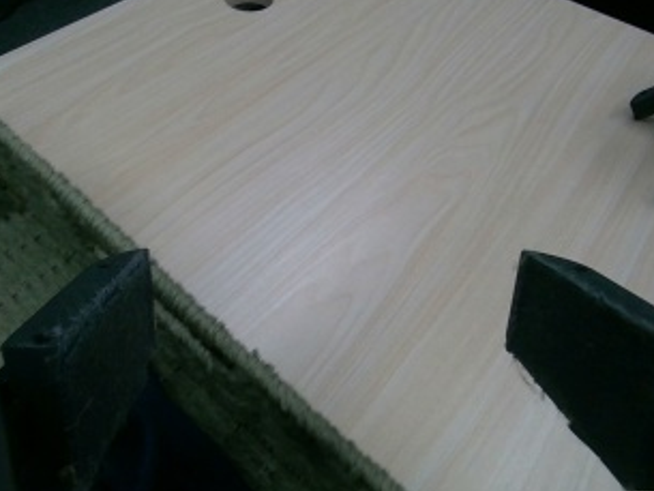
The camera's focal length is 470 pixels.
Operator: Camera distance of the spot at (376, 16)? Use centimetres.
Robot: About 47.1cm.
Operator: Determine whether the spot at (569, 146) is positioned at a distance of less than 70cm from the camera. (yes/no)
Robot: Yes
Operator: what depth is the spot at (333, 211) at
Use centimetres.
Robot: About 32.5cm from the camera.
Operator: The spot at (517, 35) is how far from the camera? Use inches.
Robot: 18.9in or so.
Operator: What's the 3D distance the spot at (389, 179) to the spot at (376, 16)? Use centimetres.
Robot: It comes to 21.9cm.
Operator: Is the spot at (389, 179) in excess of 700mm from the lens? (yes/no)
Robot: No
